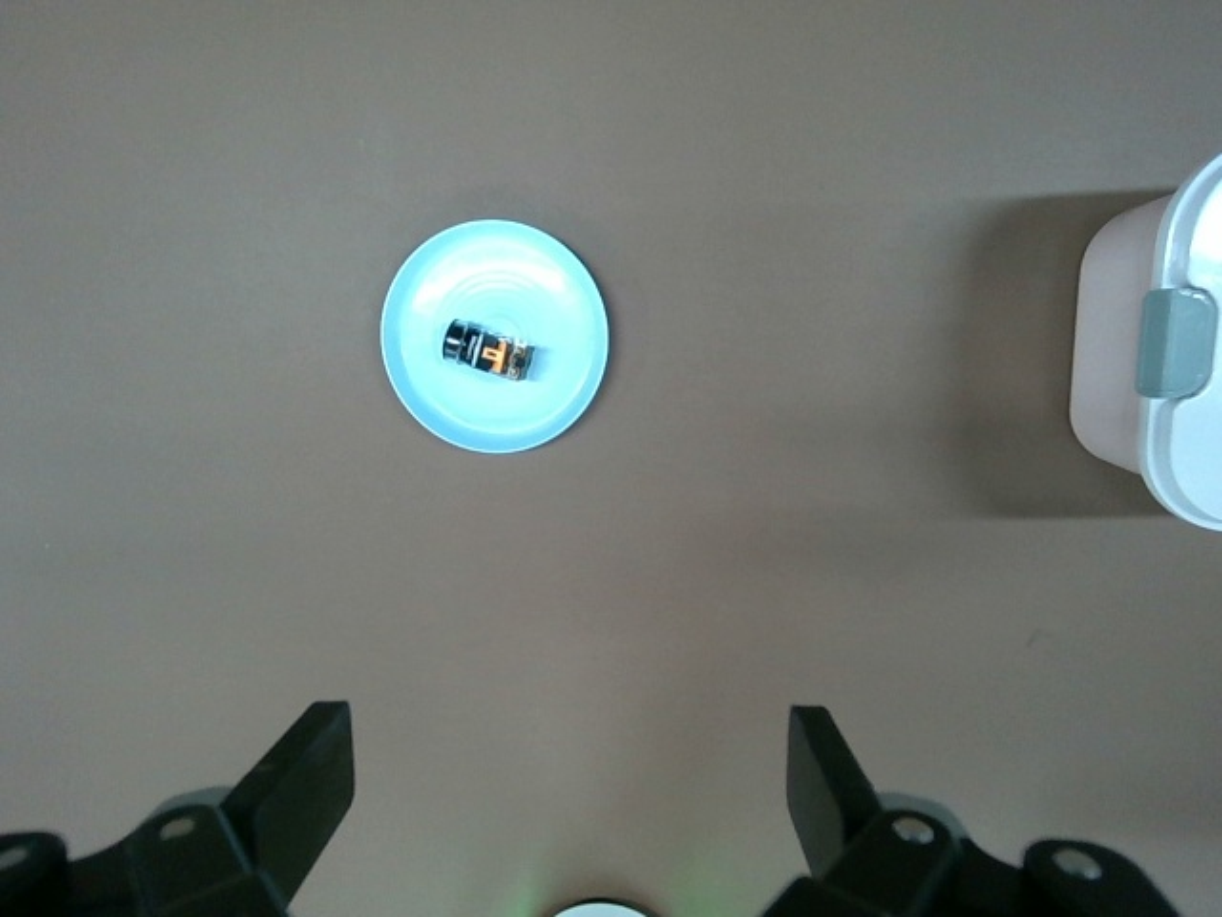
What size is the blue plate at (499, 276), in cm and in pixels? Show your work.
True span ≈ 18.4 cm
Edge pixels: (495, 220), (495, 451)
Span in the image = 451 - 220 = 231 px
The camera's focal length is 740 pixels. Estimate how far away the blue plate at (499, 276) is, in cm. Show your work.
Depth = focal length × true span / span in the image = 740 × 18.4 / 231 = 58.9 cm
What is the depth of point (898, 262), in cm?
58.0
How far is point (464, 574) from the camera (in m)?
0.649
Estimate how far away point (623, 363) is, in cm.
60.8
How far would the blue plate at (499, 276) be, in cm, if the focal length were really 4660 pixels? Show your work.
Depth = focal length × true span / span in the image = 4660 × 18.4 / 231 = 371.2 cm
